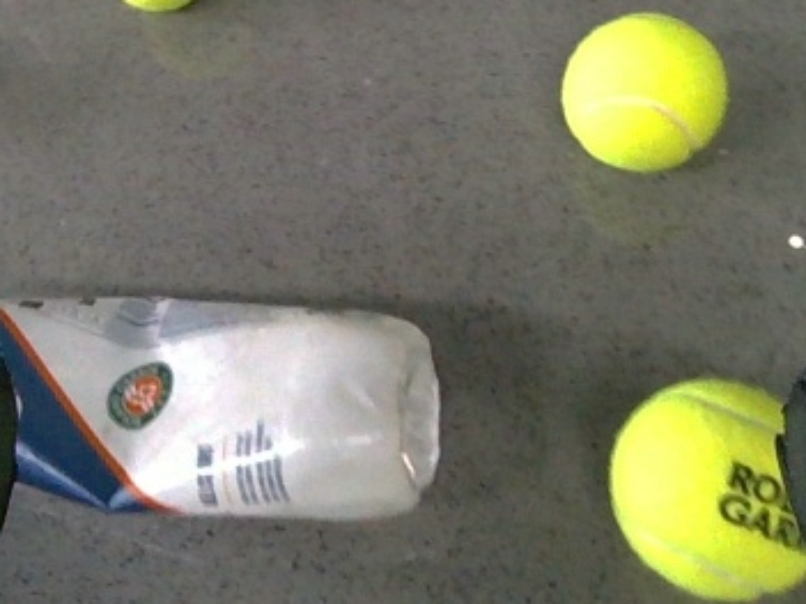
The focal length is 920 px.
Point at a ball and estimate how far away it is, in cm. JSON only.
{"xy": [644, 93], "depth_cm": 37.1}
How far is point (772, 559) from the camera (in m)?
0.271
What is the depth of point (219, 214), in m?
0.469
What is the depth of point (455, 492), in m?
0.354
